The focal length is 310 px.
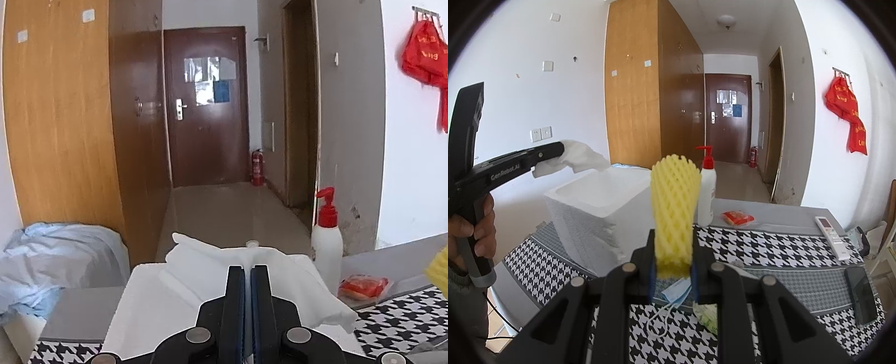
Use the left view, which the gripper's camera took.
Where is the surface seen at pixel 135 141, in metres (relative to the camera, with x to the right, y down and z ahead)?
(-0.553, -0.251, 1.837)

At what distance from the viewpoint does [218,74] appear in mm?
3724

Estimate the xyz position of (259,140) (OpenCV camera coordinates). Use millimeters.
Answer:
(468, -551, 3994)

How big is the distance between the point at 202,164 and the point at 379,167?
278.7 centimetres

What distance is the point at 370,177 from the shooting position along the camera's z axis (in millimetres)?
1496

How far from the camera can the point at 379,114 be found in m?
1.358

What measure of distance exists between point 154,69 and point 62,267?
227.2 centimetres

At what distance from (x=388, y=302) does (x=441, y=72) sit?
4.259 feet

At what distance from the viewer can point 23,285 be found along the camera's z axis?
0.933 m

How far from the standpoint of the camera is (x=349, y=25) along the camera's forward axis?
150.0cm

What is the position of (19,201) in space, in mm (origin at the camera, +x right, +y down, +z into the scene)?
(-1068, 89, 1335)

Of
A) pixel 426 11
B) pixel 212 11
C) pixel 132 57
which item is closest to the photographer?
pixel 426 11

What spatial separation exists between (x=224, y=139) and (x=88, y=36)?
9.266ft

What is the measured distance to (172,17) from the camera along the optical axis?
3479 mm

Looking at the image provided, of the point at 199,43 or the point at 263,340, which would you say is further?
the point at 199,43

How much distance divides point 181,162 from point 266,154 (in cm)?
109.3

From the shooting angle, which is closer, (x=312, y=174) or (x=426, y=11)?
(x=426, y=11)

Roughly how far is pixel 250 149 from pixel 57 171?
294.0 cm

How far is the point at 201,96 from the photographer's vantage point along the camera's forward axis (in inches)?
148.56

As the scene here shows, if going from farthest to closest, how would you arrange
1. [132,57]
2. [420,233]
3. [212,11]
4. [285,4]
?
1. [212,11]
2. [285,4]
3. [132,57]
4. [420,233]

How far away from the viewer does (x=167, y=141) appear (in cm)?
386.9

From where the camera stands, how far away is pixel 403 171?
1.386m

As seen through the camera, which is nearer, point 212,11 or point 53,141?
point 53,141
